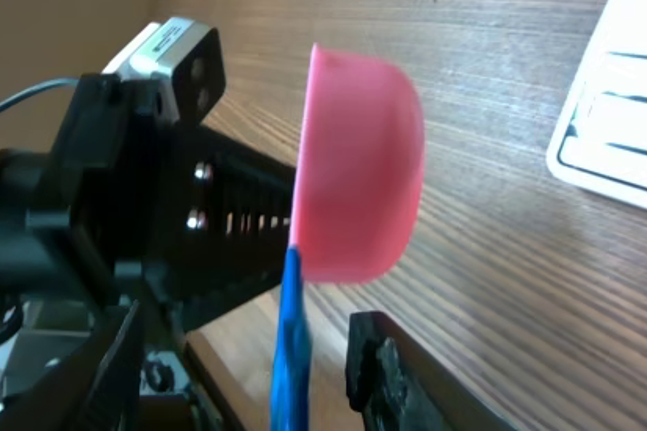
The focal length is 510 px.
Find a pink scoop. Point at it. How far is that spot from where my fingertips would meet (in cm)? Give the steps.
Where the fingertips would meet: pixel (252, 334), depth ≈ 9.5 cm
Pink scoop: pixel (361, 163), depth ≈ 13.0 cm
Ahead = object depth - fingertip depth = 13.0 - 9.5 = 3.5 cm
Right of the fingertips ≈ 2.8 cm
Down from the fingertips ≈ -3.1 cm
Total distance = √(ahead² + right² + down²) = √(3.5² + 2.8² + (-3.1)²) = 5.4 cm
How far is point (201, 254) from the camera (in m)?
0.16
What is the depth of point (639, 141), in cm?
21.5
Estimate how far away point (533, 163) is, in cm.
26.9
